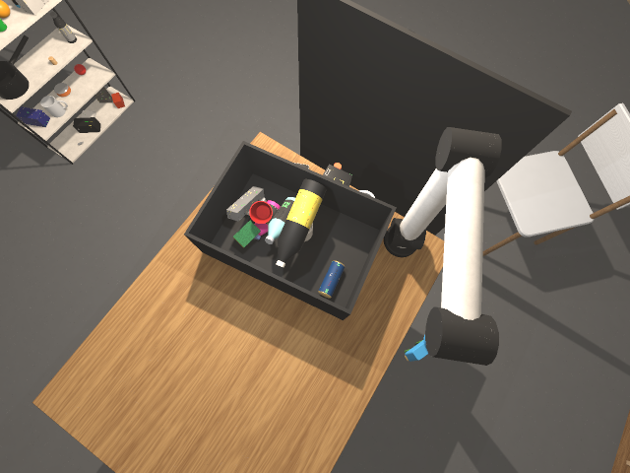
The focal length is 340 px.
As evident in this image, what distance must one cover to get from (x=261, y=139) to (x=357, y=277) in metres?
0.730

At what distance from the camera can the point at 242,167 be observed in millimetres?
1323

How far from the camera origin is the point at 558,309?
6.884 feet

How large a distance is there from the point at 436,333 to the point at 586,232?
2191 mm

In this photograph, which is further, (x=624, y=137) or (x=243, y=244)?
(x=624, y=137)

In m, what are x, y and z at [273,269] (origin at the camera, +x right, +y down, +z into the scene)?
(-0.161, 0.127, 1.327)

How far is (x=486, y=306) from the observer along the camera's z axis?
2091 millimetres

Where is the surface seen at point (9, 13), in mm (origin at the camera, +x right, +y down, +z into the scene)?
(-1490, -1087, 1681)

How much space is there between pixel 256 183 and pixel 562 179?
1.636 m

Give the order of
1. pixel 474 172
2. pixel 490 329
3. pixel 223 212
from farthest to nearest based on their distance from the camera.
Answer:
pixel 223 212 → pixel 474 172 → pixel 490 329

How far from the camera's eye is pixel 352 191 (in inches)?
47.30

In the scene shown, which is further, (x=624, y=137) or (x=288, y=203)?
(x=624, y=137)

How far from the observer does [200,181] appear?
7.545ft

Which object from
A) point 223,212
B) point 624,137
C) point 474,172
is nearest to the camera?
point 474,172

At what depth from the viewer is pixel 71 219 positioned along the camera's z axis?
7.188 ft

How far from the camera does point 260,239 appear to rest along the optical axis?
53.66 inches

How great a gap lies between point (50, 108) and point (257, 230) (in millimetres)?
1712

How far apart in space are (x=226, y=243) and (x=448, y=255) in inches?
34.42

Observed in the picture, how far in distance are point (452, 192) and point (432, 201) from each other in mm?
200

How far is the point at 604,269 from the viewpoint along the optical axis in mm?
2188

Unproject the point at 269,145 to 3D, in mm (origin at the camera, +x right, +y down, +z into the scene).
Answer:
(-200, -397, 1503)

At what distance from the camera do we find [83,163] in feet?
7.606

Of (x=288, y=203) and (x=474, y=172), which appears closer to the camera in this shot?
(x=474, y=172)
